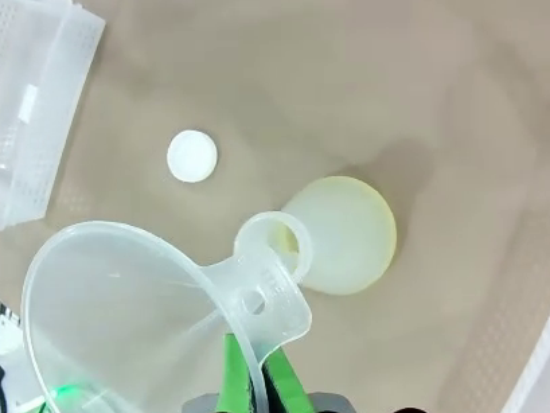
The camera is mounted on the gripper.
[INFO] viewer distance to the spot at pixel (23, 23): 23.7 inches
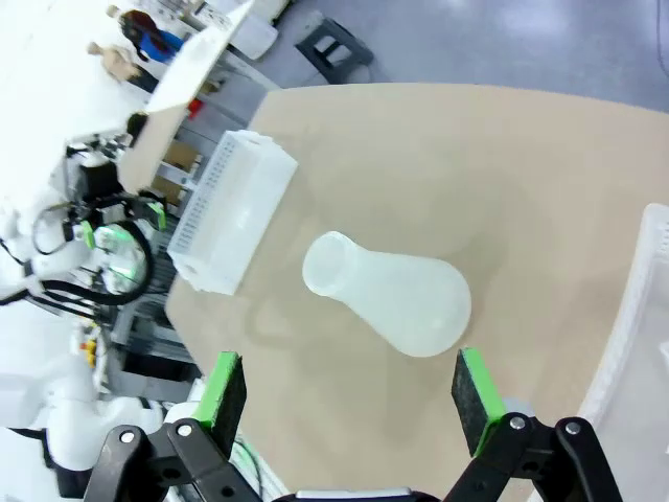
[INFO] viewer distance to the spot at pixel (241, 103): 123.3 inches
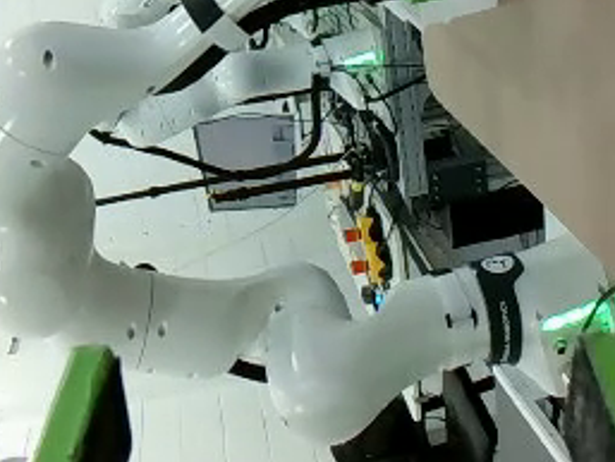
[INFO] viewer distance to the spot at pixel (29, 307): 30.0 inches
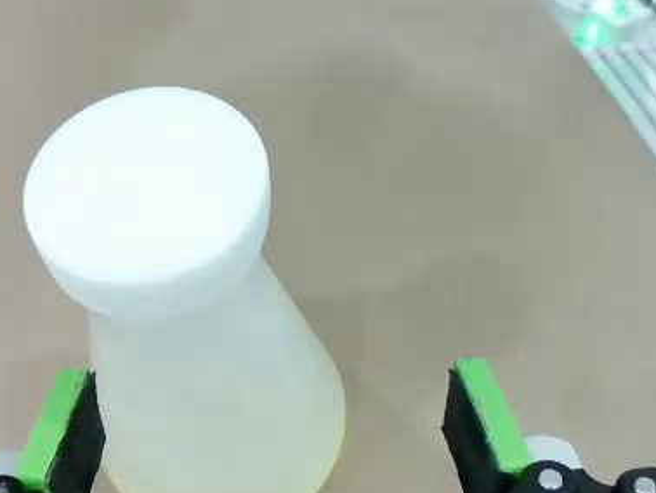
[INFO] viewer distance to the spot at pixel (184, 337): 5.2 inches
